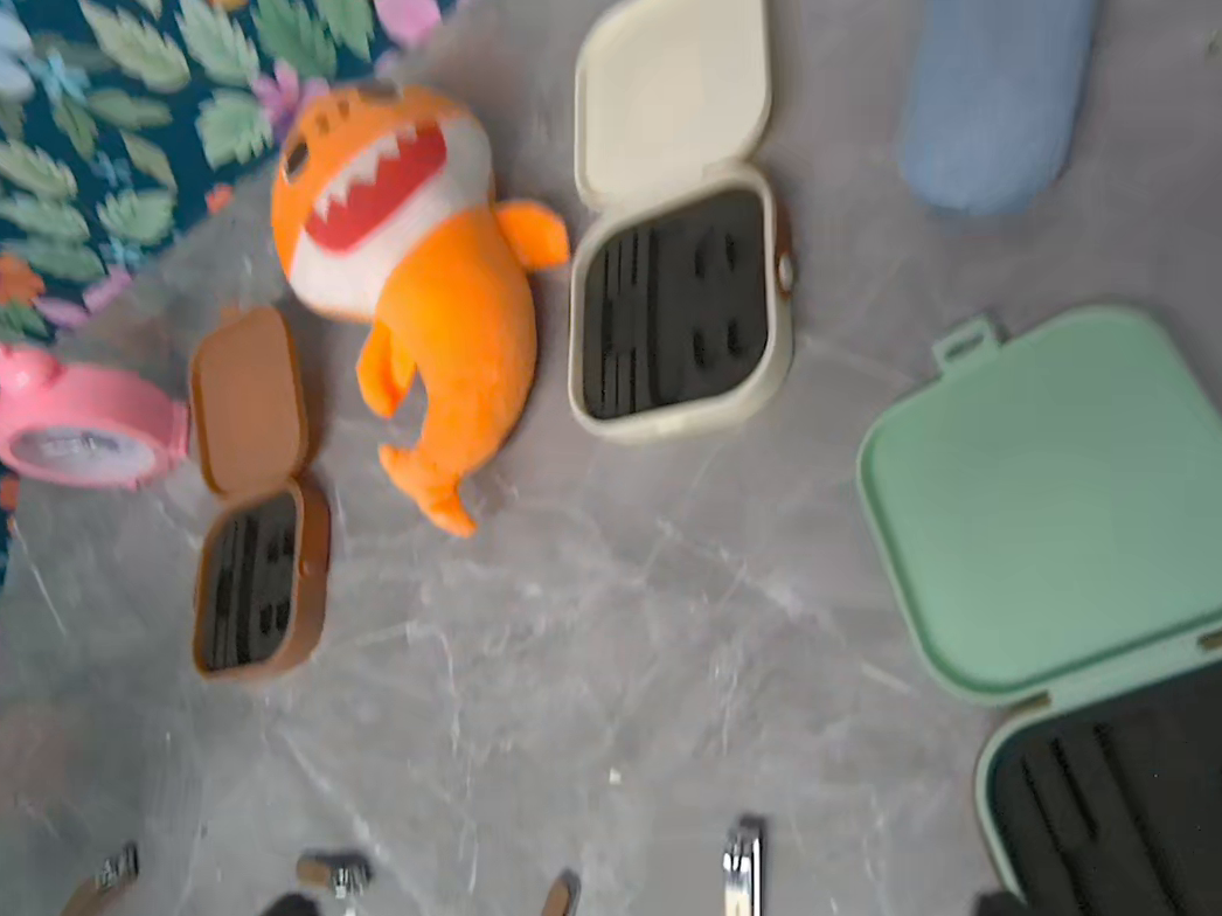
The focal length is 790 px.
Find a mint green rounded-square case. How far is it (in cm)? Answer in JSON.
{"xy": [1074, 514], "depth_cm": 25.0}
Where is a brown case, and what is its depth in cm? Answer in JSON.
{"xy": [264, 562], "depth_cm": 48.0}
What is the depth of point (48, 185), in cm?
63.9
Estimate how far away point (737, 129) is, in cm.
34.0
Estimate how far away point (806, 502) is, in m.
0.302
